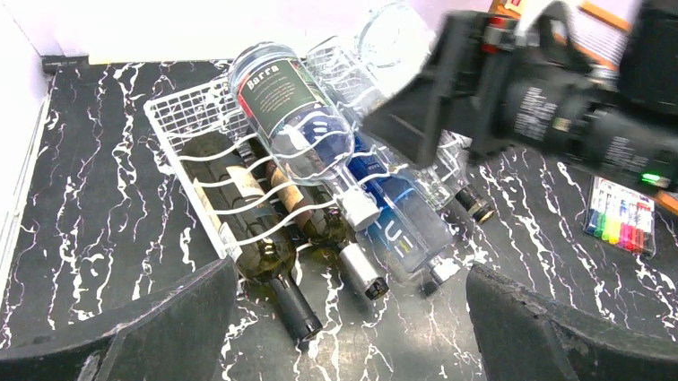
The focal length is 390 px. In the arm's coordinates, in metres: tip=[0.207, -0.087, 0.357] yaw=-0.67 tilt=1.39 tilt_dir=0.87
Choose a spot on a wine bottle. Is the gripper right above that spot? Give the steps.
Wine bottle: at (265, 260)
Going straight down, the gripper lands at: (315, 378)
Gap right in the picture ≈ -0.065 m
Gap up in the picture ≈ 0.117 m
Picture right, in the arm's axes = (cos(yaw), sin(yaw)) = (cos(-0.67), sin(-0.67)) = (0.784, -0.621)
Picture up, in the arm's axes = (-sin(yaw), cos(yaw)) = (0.621, 0.784)
Move = gap right × picture right + gap up × picture up = -0.065 × (0.784, -0.621) + 0.117 × (0.621, 0.784) = (0.022, 0.132) m
Target = tip + move = (0.207, -0.087) + (0.022, 0.132) = (0.229, 0.045) m
Length of the move = √(0.022² + 0.132²) = 0.134 m
Lined up (within 0.02 m)? 0.134 ≥ 0.02, so no
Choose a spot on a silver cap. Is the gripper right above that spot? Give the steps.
Silver cap: at (369, 281)
Going straight down, the gripper lands at: (315, 378)
Gap right in the picture ≈ 0.056 m
Gap up in the picture ≈ 0.102 m
Picture right, in the arm's axes = (cos(yaw), sin(yaw)) = (cos(-0.67), sin(-0.67)) = (0.784, -0.621)
Picture up, in the arm's axes = (-sin(yaw), cos(yaw)) = (0.621, 0.784)
Move = gap right × picture right + gap up × picture up = 0.056 × (0.784, -0.621) + 0.102 × (0.621, 0.784) = (0.107, 0.045) m
Target = tip + move = (0.207, -0.087) + (0.107, 0.045) = (0.314, -0.042) m
Length of the move = √(0.107² + 0.045²) = 0.116 m
Lined up (within 0.02 m)? 0.116 ≥ 0.02, so no
